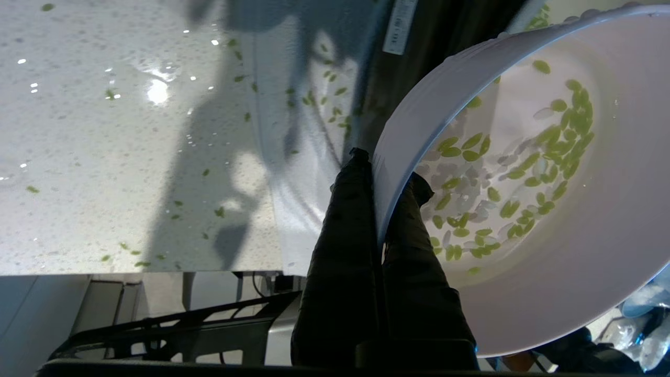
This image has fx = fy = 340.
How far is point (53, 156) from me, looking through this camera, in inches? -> Around 11.0 in.
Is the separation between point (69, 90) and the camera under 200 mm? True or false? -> False.
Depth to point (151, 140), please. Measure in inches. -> Around 11.9 in.
